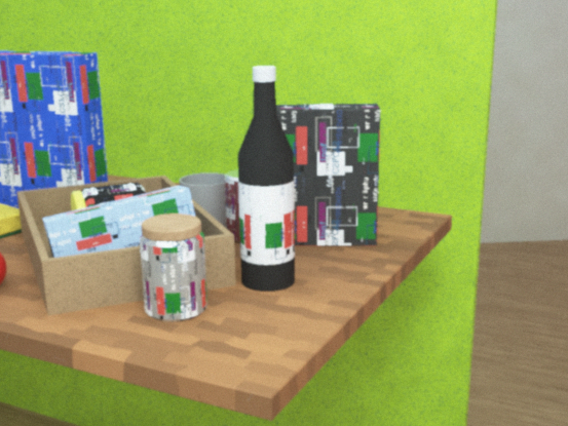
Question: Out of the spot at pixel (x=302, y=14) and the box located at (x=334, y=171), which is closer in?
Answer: box located at (x=334, y=171)

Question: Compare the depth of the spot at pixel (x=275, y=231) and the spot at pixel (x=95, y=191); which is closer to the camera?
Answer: spot at pixel (x=275, y=231)

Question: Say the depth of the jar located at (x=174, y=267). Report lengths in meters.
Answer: 0.97

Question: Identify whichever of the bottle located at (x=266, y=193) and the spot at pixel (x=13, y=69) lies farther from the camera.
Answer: spot at pixel (x=13, y=69)

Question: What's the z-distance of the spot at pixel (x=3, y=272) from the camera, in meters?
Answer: 1.09

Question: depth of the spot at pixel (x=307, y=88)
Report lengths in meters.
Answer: 1.69

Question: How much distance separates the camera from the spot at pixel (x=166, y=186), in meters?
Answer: 1.38

